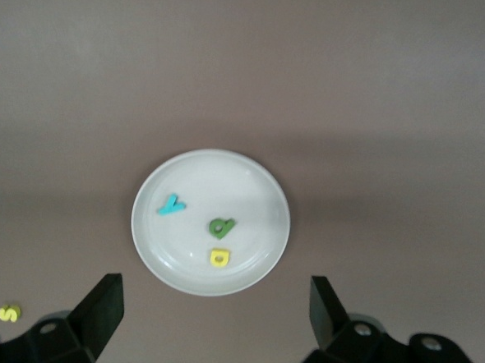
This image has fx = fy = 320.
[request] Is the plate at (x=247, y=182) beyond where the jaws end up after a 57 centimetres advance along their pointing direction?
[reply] no
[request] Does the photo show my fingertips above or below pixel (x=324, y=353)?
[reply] above
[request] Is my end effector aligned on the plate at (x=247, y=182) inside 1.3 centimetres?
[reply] no
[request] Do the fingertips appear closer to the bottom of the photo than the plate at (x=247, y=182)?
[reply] yes
